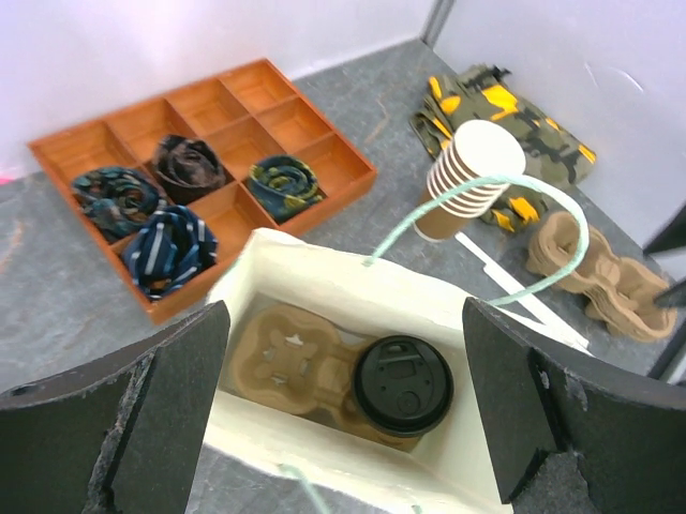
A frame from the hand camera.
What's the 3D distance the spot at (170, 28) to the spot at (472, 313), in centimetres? Approx. 55cm.
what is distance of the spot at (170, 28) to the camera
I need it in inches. Approx. 20in.
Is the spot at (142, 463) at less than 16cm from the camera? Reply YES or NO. YES.
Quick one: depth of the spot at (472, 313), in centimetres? Approx. 14cm.
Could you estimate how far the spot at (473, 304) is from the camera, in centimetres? Approx. 14cm.
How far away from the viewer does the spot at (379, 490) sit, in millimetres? Approx. 225mm.
